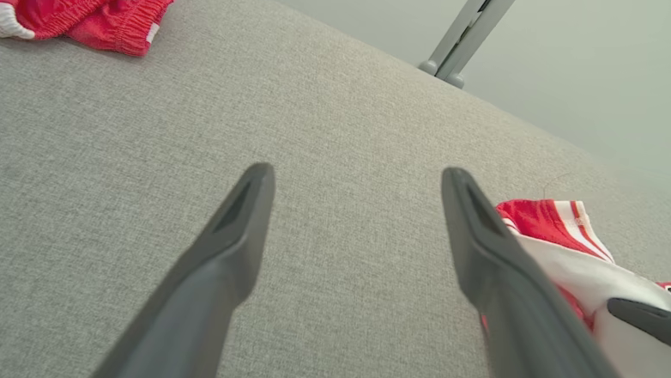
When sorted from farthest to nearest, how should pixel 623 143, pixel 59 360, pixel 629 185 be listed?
pixel 623 143 → pixel 629 185 → pixel 59 360

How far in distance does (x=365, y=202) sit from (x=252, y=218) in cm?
21.2

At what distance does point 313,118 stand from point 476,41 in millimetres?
646

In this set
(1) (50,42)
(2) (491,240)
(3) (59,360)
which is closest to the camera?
(2) (491,240)

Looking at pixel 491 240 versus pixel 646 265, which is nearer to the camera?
pixel 491 240

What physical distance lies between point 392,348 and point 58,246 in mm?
180

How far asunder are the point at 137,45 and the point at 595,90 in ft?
3.08

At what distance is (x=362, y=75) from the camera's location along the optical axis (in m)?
0.41

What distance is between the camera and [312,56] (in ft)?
1.29

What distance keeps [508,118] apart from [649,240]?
0.681ft

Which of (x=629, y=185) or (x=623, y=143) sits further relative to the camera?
(x=623, y=143)

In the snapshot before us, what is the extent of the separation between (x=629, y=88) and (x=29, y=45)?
104.3cm

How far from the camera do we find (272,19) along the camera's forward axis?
0.42 meters

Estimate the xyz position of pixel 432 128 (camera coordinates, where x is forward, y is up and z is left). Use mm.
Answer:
(397, 59, -94)

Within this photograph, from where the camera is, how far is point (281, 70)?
35.3 cm

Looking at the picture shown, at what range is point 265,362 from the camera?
0.21 meters

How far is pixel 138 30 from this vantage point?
272mm

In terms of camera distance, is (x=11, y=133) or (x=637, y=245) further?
(x=637, y=245)

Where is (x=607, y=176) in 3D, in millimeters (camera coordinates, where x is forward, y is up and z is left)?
(532, 16, -358)

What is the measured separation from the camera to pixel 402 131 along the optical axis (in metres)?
0.37

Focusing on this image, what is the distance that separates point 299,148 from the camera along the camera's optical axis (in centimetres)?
30.0

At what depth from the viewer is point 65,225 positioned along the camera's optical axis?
0.21 metres

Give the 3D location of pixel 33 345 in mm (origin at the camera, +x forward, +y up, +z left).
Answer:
(178, -66, 126)
